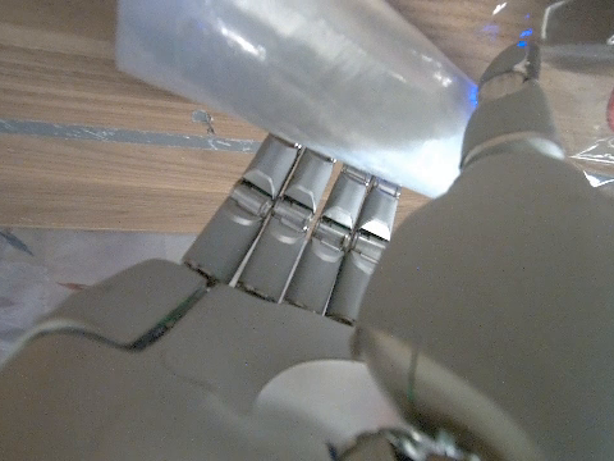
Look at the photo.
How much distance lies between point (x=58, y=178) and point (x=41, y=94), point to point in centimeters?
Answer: 13 cm
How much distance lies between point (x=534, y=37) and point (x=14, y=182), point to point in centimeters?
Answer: 44 cm
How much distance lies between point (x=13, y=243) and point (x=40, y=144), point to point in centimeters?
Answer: 29 cm
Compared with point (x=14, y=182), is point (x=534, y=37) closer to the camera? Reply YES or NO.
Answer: YES
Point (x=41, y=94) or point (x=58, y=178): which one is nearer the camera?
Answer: point (x=41, y=94)
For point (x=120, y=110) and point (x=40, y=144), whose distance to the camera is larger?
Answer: point (x=40, y=144)
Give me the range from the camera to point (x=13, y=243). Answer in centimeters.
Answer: 42 cm
